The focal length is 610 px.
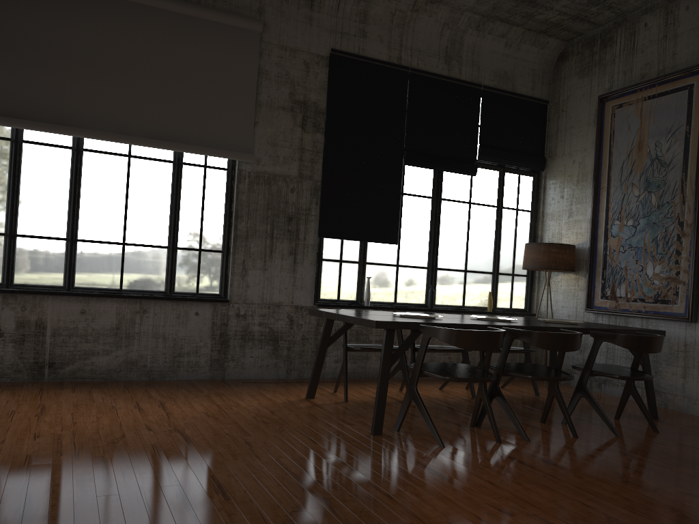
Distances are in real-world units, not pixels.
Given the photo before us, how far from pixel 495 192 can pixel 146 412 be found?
6206mm

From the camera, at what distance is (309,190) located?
7.98m

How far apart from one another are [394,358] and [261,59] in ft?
14.5

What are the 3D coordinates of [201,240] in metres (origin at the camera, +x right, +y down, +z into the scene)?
(-1.84, -0.51, 7.49)

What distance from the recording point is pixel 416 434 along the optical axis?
17.7ft

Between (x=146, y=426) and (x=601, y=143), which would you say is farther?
(x=601, y=143)

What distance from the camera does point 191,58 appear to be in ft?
23.8

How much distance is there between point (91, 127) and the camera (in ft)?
22.3

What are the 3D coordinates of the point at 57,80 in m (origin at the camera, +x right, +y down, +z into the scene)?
(-3.21, -2.21, 6.65)

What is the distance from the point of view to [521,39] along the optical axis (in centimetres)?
921

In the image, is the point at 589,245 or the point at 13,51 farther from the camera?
the point at 589,245

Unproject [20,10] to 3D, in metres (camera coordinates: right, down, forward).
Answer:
(-3.52, -2.90, 6.47)

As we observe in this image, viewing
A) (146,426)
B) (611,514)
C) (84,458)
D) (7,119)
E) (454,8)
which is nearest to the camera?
(611,514)

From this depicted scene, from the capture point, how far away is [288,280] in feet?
25.9

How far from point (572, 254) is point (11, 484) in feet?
24.4

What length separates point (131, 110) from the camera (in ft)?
22.9

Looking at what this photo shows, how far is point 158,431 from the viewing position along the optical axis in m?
4.95

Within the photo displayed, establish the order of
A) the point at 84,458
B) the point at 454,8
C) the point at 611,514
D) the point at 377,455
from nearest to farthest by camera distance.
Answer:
1. the point at 611,514
2. the point at 84,458
3. the point at 377,455
4. the point at 454,8

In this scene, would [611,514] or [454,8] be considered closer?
[611,514]

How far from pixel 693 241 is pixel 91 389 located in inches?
279

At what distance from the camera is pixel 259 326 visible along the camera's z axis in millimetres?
7738

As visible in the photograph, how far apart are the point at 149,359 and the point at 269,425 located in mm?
2469

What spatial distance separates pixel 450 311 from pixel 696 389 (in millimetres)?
3255
